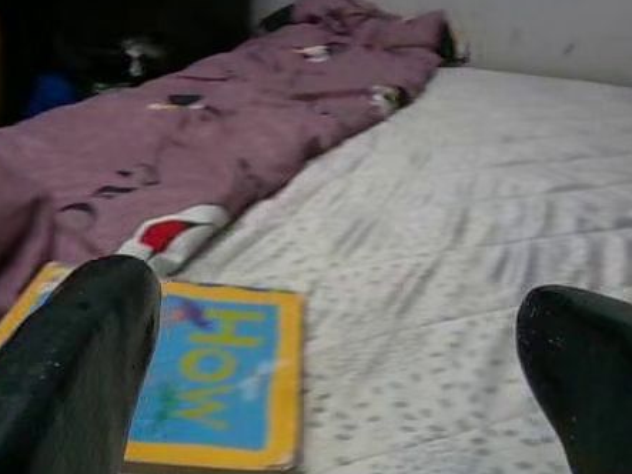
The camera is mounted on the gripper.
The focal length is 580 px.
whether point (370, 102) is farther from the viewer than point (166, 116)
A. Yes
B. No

A

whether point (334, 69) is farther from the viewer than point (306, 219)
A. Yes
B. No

A

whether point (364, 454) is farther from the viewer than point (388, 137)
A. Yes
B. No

B

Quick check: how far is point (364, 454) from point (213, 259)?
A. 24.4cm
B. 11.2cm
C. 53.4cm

A

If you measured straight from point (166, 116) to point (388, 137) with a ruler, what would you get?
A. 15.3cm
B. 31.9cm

B

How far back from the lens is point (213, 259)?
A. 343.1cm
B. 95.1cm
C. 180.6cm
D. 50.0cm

D

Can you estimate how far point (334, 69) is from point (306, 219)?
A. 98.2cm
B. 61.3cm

B

